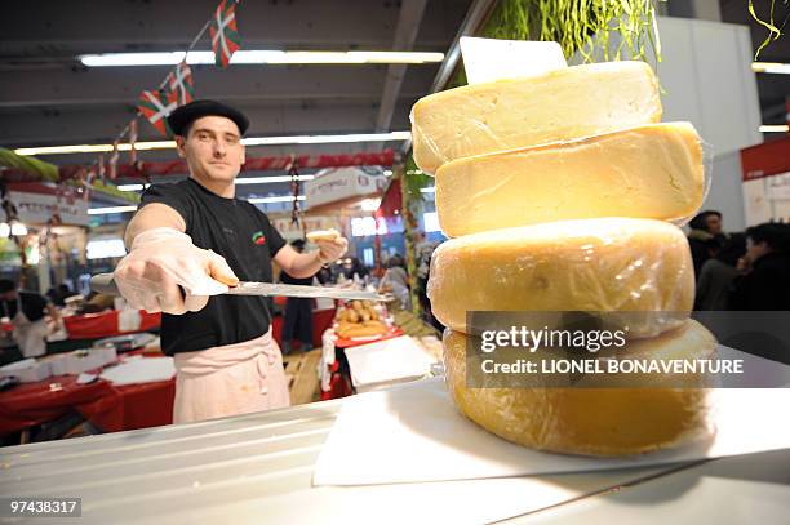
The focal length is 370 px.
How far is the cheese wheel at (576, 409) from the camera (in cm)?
54.6
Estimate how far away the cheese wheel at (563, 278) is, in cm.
53.9
